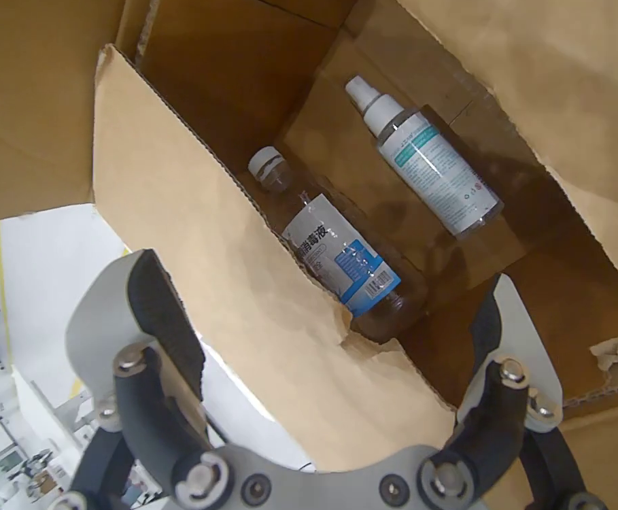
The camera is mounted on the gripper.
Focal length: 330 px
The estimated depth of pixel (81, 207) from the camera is 181 cm.
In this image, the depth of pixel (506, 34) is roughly 11 cm.
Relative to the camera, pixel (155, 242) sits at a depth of 19 cm.
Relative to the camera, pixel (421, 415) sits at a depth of 13 cm.
